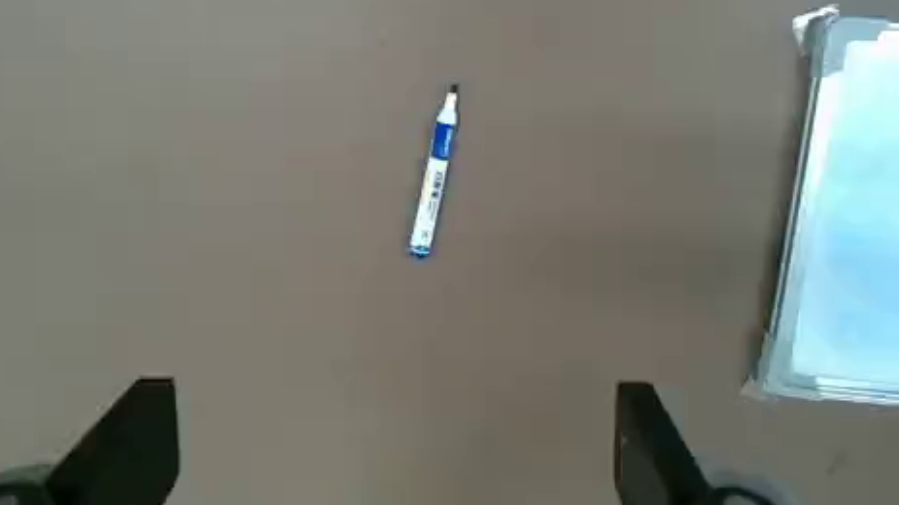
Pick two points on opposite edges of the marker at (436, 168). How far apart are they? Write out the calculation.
Actual size ≈ 13.6 cm
Endpoints: (418, 258), (454, 85)
Size in the image = sqrt((454 - 418)^2 + (258 - 85)^2) = 177 px
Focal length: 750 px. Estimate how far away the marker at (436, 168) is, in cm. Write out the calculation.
Depth = focal length * actual size / size in the image = 750 * 13.6 / 177 = 57.6 cm
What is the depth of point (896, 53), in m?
0.56
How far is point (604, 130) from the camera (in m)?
0.58
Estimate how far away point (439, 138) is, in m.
0.57
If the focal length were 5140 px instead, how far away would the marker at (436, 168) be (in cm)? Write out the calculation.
Depth = focal length * actual size / size in the image = 5140 * 13.6 / 177 = 394.9 cm
